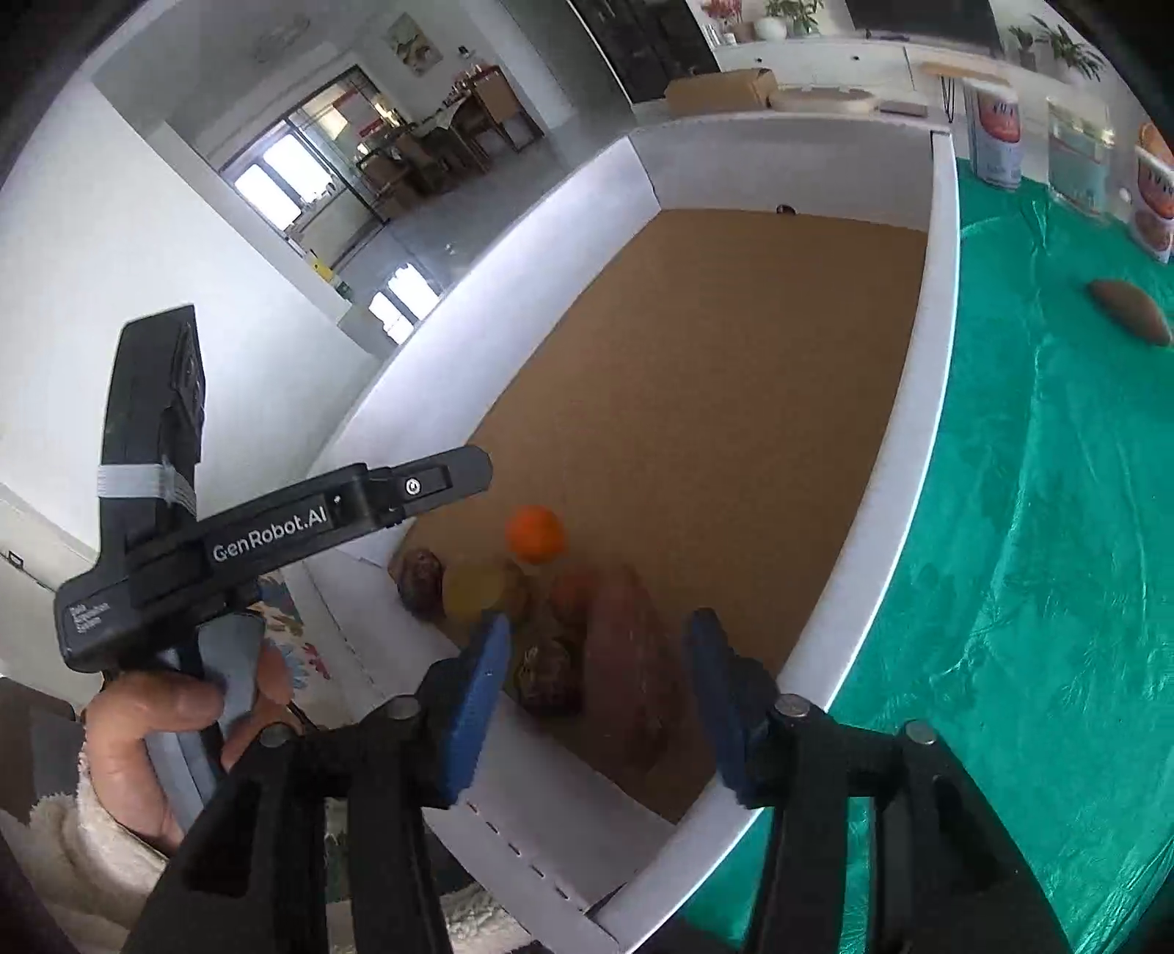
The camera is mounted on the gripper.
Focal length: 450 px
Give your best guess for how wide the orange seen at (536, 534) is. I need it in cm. 3.2 centimetres.
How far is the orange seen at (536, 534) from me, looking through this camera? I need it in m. 0.244 metres.
